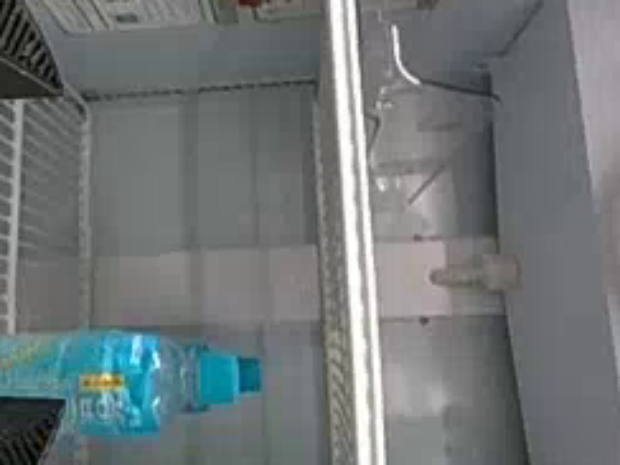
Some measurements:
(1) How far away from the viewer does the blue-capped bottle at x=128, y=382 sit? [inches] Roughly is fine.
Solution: 12 in.
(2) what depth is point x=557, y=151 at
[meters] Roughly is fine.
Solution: 0.49 m.
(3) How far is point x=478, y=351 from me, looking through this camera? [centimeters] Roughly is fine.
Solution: 62 cm.
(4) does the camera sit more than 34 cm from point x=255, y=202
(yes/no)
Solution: Yes.
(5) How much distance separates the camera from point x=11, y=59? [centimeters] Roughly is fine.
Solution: 15 cm.
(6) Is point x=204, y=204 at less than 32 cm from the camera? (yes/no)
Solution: No.
